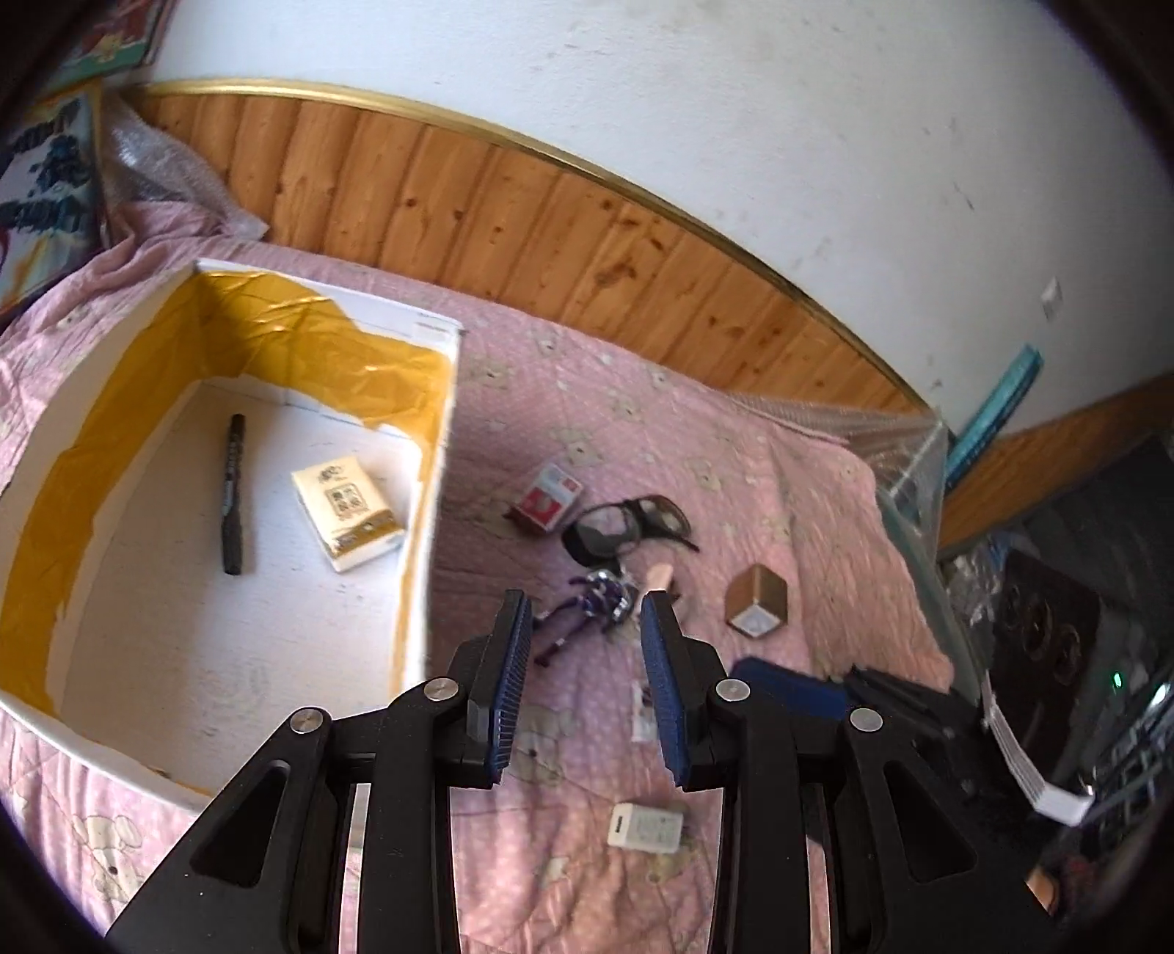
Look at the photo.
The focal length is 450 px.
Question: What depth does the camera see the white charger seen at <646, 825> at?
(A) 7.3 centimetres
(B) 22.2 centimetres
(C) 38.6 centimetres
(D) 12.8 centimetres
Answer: B

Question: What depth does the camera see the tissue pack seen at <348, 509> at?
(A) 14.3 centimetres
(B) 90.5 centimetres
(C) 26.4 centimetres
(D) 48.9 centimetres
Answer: C

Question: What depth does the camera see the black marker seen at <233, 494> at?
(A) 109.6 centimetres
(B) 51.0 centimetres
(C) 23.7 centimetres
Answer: C

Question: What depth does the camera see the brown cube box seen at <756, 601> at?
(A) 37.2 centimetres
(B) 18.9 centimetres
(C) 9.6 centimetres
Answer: A

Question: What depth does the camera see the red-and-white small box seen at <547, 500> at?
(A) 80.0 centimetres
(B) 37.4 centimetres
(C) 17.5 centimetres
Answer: B

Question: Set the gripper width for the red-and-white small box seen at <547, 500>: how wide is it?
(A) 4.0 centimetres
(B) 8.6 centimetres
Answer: A

